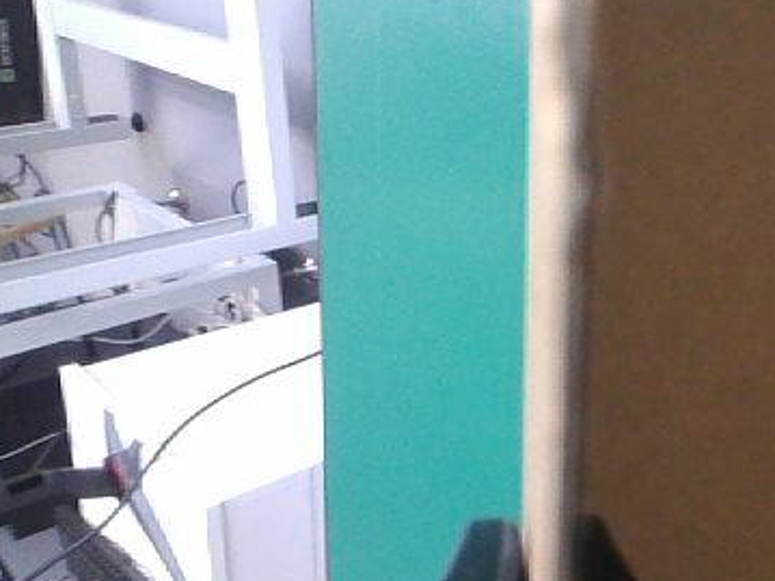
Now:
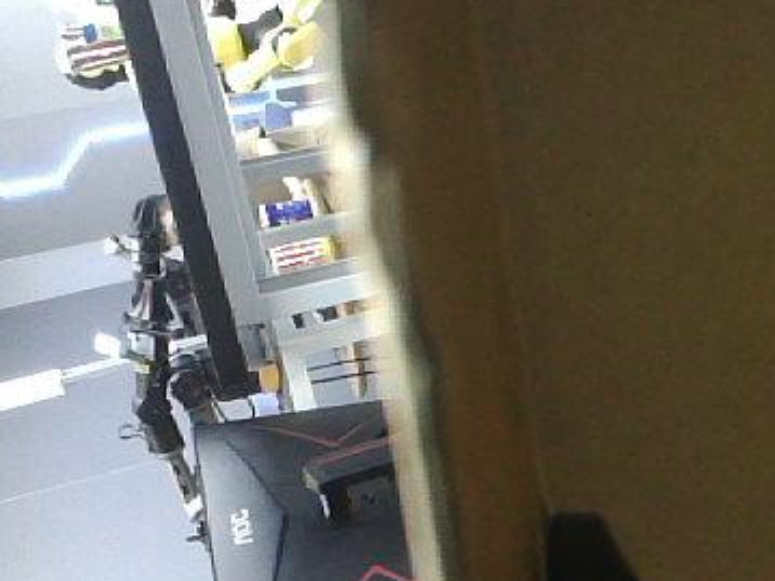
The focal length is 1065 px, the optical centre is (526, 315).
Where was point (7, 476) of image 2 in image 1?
out of view
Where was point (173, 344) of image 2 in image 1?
out of view
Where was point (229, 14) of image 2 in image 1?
out of view
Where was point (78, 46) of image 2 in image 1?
out of view
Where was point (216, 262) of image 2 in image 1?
out of view
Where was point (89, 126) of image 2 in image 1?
out of view
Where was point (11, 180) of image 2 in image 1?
out of view
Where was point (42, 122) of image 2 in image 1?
out of view
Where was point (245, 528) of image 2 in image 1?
out of view
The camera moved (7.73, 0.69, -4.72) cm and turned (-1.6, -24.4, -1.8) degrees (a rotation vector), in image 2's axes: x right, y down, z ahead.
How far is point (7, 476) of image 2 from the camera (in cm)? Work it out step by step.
In image 1: out of view, so can't triangulate
Estimated depth ≈ 374.0 cm
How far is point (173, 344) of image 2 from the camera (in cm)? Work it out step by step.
In image 1: out of view, so can't triangulate
Estimated depth ≈ 215.6 cm
